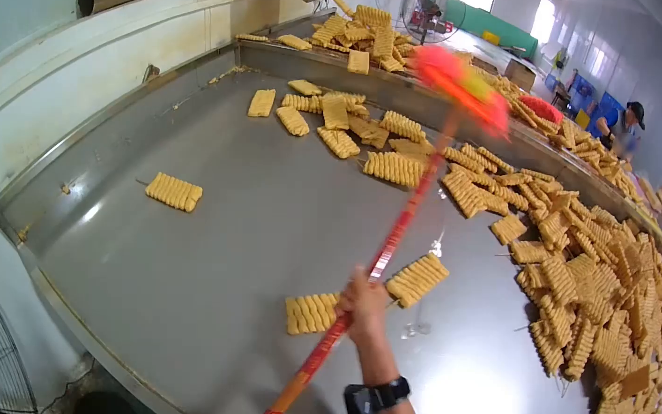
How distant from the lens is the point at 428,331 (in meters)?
0.541

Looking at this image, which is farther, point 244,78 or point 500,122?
point 244,78

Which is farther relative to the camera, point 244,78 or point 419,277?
point 244,78

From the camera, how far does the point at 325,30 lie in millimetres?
1063

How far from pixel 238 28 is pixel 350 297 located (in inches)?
49.55

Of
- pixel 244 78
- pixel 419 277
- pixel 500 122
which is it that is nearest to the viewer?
pixel 419 277

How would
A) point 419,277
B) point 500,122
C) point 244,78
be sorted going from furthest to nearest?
point 244,78 → point 500,122 → point 419,277

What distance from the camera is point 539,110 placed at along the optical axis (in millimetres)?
1167

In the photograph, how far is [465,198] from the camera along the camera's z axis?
786 millimetres

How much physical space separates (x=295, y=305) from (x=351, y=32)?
105.7cm

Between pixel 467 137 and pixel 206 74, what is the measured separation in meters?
1.091

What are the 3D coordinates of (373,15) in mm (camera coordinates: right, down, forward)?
(198, -805, 1022)

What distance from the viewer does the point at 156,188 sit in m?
0.641

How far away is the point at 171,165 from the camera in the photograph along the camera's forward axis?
3.125ft

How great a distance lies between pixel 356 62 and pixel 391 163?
43.4cm

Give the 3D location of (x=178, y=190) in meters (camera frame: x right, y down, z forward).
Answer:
(-0.379, -0.040, 0.646)

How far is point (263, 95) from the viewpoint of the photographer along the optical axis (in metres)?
0.983

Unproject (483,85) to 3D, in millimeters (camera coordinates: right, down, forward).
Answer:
(459, -349, 710)

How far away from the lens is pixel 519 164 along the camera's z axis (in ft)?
3.311

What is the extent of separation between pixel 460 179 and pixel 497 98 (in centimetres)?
27.3

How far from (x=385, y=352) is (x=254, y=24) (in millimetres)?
1416

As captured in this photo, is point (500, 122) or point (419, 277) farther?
point (500, 122)

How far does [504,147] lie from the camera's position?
1.026 meters
